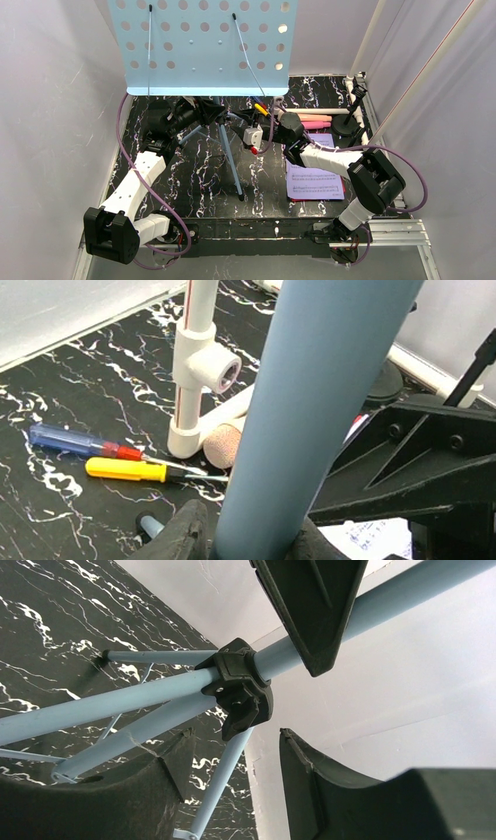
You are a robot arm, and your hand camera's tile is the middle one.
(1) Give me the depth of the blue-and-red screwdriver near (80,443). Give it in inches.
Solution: Approximately 20.2 inches
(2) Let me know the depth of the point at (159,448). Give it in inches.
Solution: Approximately 21.7 inches
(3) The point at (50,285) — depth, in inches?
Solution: Approximately 24.1 inches
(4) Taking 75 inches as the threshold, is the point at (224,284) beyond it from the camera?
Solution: Nope
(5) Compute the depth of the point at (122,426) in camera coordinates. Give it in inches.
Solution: Approximately 22.2 inches
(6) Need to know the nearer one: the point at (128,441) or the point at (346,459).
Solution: The point at (346,459)
